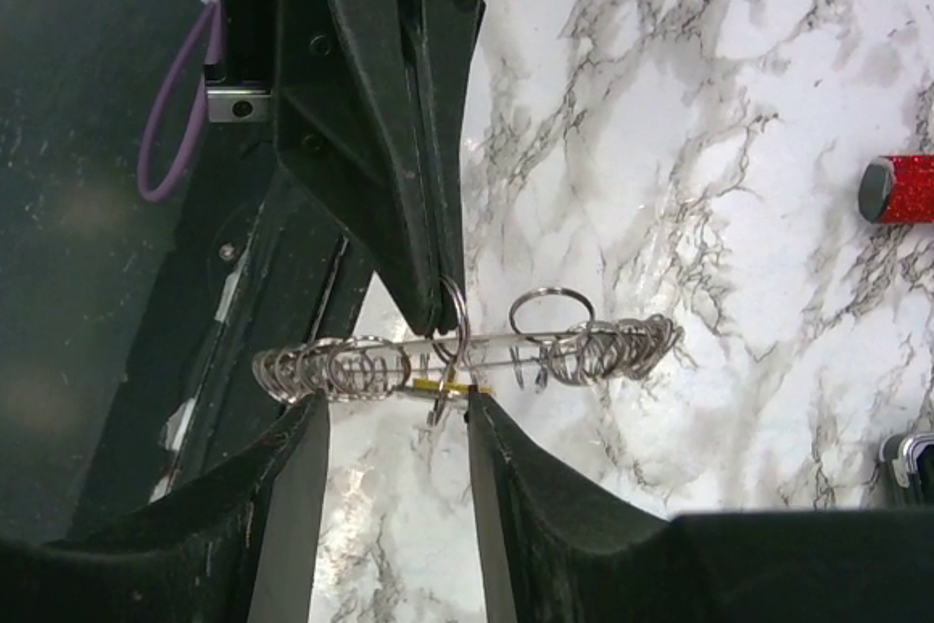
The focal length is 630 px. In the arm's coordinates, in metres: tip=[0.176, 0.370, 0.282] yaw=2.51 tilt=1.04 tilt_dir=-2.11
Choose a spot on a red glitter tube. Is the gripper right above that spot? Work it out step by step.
Red glitter tube: at (896, 187)
Where the gripper would land: (477, 418)
Offset right in the image ~ 0.239 m
Offset up in the image ~ 0.124 m
Image right, in the arm's axes = (cos(yaw), sin(yaw)) = (cos(2.51), sin(2.51)) = (-0.807, 0.590)
Image up, in the arm's axes = (-sin(yaw), cos(yaw)) = (-0.590, -0.807)
Move = offset right * image right + offset up * image up = 0.239 * (-0.807, 0.590) + 0.124 * (-0.590, -0.807) = (-0.266, 0.041) m
Target = tip + move = (0.176, 0.370) + (-0.266, 0.041) = (-0.090, 0.411) m
Distance to move = sqrt((-0.266)**2 + 0.041**2) = 0.269 m
Lined up (within 0.02 m)? 0.269 >= 0.02, so no
